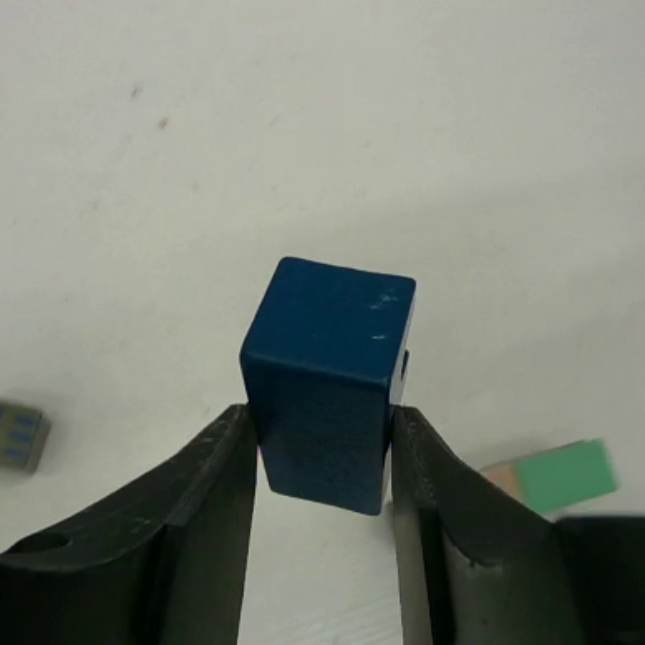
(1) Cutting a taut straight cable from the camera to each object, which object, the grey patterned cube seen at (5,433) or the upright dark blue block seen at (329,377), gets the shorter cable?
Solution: the upright dark blue block
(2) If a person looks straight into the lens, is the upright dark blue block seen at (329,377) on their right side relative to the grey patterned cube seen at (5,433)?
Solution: no
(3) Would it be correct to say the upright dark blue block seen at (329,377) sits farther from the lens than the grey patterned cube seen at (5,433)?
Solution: no
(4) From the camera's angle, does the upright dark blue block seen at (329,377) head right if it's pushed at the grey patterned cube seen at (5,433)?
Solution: no
